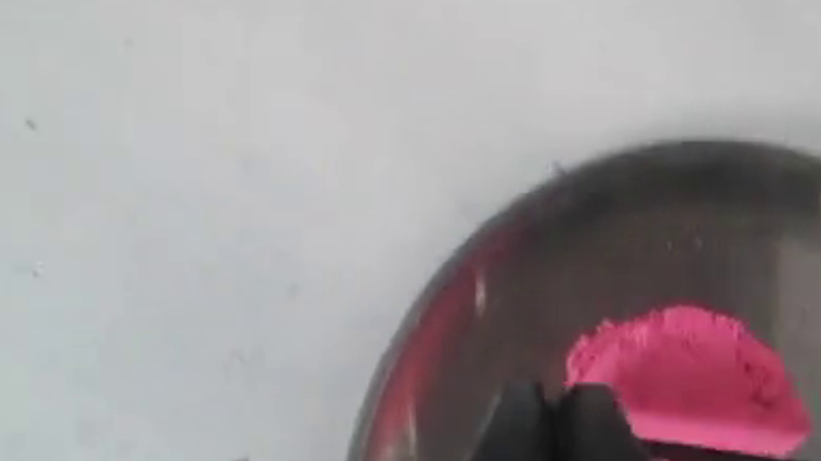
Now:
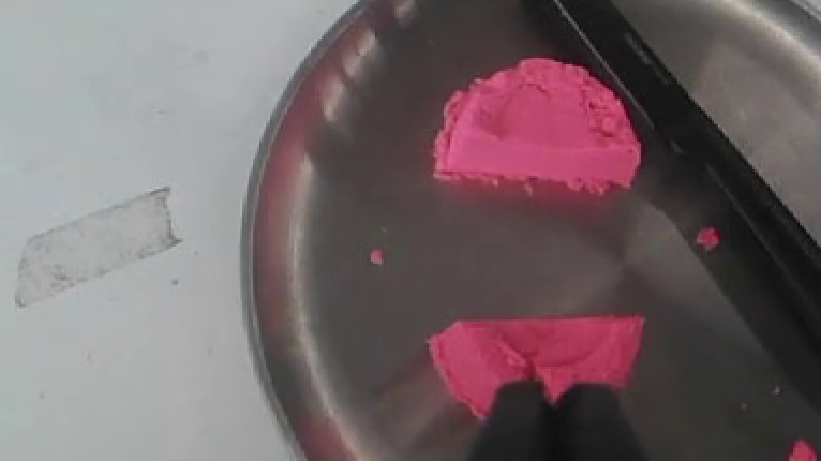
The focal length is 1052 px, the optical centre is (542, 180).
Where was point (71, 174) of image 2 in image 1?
[134, 441]
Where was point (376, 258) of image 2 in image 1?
out of view
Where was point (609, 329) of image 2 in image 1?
out of view
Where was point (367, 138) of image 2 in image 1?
[483, 399]
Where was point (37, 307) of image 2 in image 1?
out of view
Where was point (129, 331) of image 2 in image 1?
out of view
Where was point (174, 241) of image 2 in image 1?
out of view
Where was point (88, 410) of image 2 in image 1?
out of view
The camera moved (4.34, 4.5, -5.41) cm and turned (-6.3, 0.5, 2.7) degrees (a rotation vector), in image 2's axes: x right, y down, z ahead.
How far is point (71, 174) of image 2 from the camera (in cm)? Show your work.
In image 1: (134, 441)
Lens distortion: small
With the camera's turn undone = (134, 441) rotated by (6.3, -0.5, -2.7) degrees = (142, 340)
Disparity in y = 340 - 174 = 166 px
Pixels from centre = 340 - 180 = 160 px
Depth = (focal length * move down - pixels from centre * move ahead) / disparity = (1052 * 4.5 - 160 * (-5.41)) / 166 = (4734 - (-865.6)) / 166 = 5599.6 / 166 = 33.7 cm
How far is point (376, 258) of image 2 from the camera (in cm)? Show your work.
In image 1: out of view, so can't triangulate
Depth by eye: about 35.5 cm
